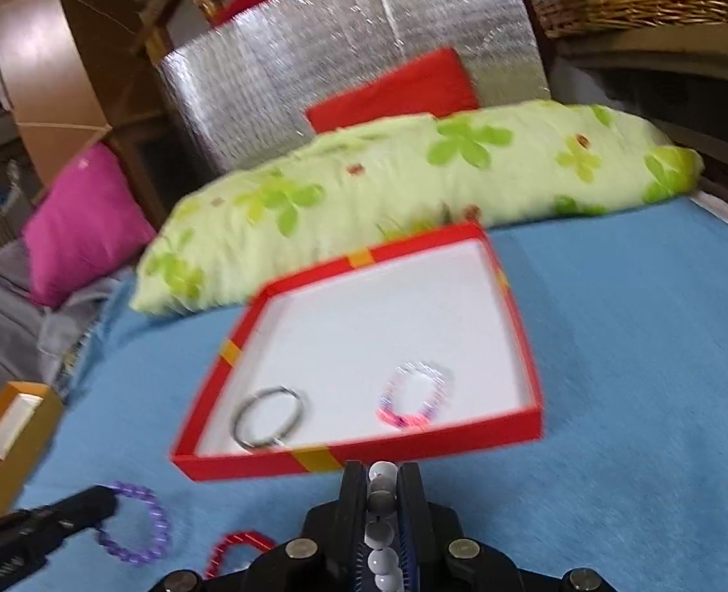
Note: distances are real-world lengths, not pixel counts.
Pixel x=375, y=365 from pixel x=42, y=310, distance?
~87.0 centimetres.
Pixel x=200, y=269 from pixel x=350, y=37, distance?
~75.1 centimetres.
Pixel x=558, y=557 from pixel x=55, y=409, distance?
~72.4 centimetres.
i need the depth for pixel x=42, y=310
~70.7 centimetres.
